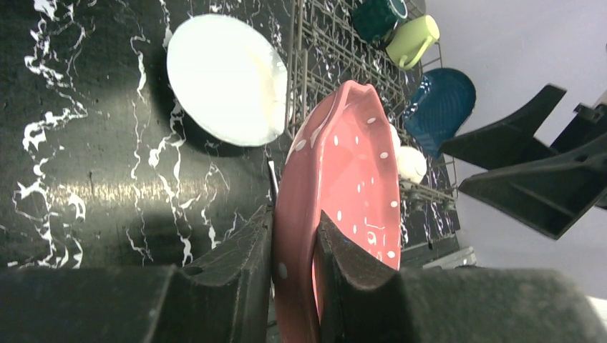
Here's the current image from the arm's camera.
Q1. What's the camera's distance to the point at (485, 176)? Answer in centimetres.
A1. 24.6

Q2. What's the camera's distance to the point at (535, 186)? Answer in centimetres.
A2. 23.7

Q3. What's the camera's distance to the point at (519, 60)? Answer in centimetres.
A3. 71.9

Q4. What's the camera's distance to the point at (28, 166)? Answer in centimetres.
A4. 27.6

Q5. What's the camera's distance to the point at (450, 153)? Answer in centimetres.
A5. 33.3

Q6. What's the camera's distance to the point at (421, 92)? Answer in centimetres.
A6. 71.9

